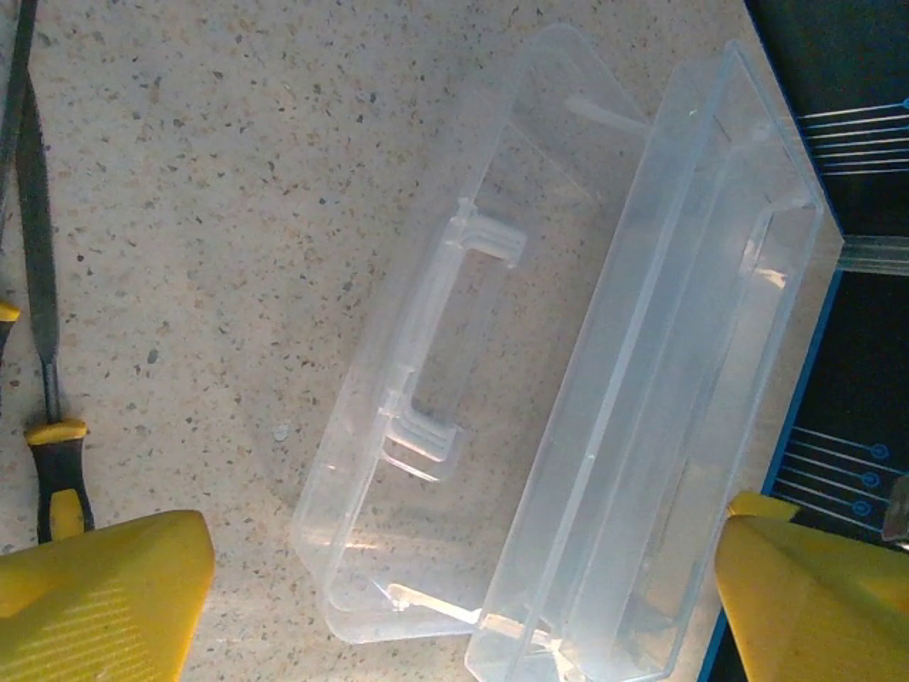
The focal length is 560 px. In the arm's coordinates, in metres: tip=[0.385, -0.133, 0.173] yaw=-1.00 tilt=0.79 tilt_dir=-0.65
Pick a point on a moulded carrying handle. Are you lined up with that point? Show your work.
Moulded carrying handle: pixel (472, 230)
Spot straight below the gripper: (175, 361)
Gap right in the picture: about 0.150 m
Gap up in the picture: about 0.045 m
Picture right, in the arm's axes = (cos(yaw), sin(yaw)) = (cos(-1.00), sin(-1.00)) = (0.540, -0.841)
Picture up, in the arm's axes = (-sin(yaw), cos(yaw)) = (0.841, 0.540)
Move = gap right * picture right + gap up * picture up = 0.150 * (0.540, -0.841) + 0.045 * (0.841, 0.540) = (0.119, -0.102) m
New position = tip + move = (0.385, -0.133) + (0.119, -0.102) = (0.504, -0.235) m
Distance to move = sqrt(0.119^2 + (-0.102)^2) = 0.157 m
Lined up (within 0.02 m)? 0.157 >= 0.02, so no
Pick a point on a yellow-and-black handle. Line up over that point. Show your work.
Yellow-and-black handle: pixel (64, 510)
Spot straight below the gripper: (175, 361)
Gap right in the picture: about -0.043 m
Gap up in the picture: about -0.041 m
Picture right, in the arm's axes = (cos(yaw), sin(yaw)) = (cos(-1.00), sin(-1.00)) = (0.540, -0.841)
Picture up, in the arm's axes = (-sin(yaw), cos(yaw)) = (0.841, 0.540)
Move = gap right * picture right + gap up * picture up = -0.043 * (0.540, -0.841) + (-0.041) * (0.841, 0.540) = (-0.058, 0.014) m
New position = tip + move = (0.385, -0.133) + (-0.058, 0.014) = (0.327, -0.119) m
Distance to move = sqrt((-0.058)^2 + 0.014^2) = 0.060 m
Already lined up (within 0.02 m)? 0.060 >= 0.02, so no
